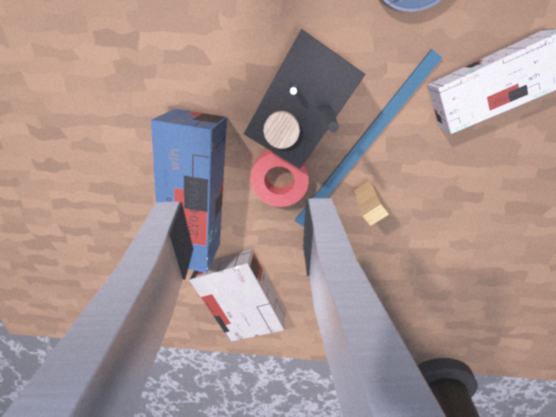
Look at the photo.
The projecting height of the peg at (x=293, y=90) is 1.9 centimetres.
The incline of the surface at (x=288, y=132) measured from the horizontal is 0°.
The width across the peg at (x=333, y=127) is 0.6 centimetres.
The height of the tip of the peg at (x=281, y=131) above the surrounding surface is 0.6 centimetres.
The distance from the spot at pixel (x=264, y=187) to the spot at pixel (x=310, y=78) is 12.5 centimetres.
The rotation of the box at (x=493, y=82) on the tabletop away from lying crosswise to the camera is 27°.
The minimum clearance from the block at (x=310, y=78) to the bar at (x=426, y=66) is 4.2 centimetres.
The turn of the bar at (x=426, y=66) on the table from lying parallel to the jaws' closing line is 56°.
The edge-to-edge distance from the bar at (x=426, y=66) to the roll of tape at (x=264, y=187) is 1.5 centimetres.
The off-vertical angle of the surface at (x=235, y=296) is 90°.
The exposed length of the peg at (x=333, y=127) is 6.1 centimetres.
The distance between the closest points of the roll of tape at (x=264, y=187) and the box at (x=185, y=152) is 3.2 centimetres.
